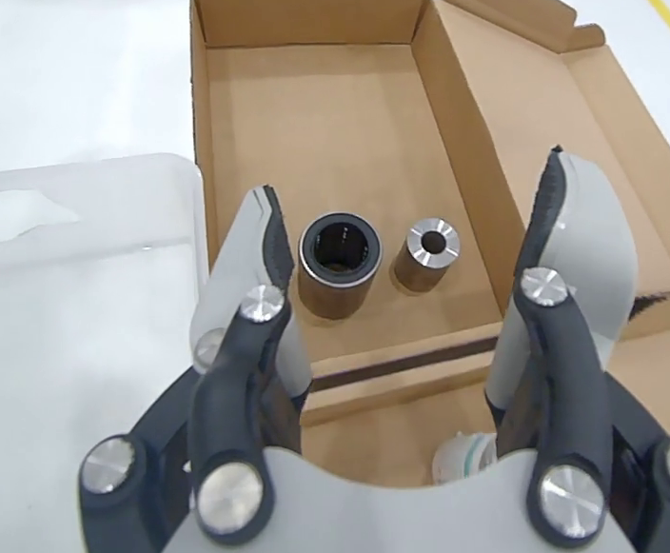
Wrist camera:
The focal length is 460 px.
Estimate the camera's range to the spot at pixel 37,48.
around 41.4 cm

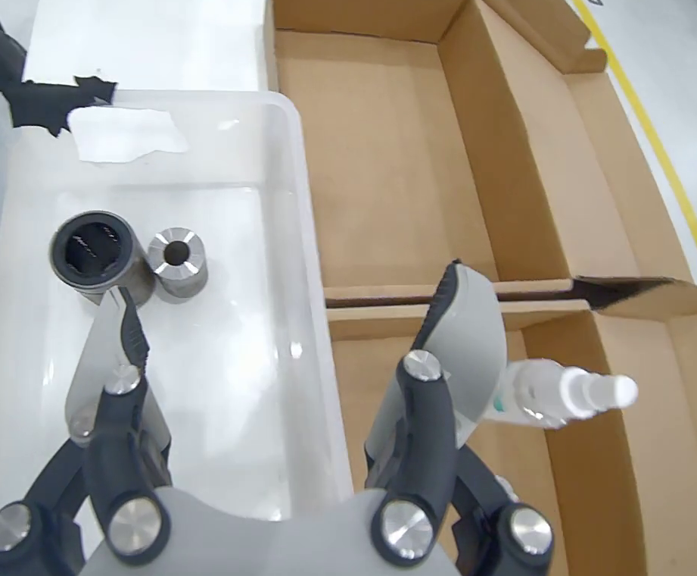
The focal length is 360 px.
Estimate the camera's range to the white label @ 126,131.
around 22.3 cm

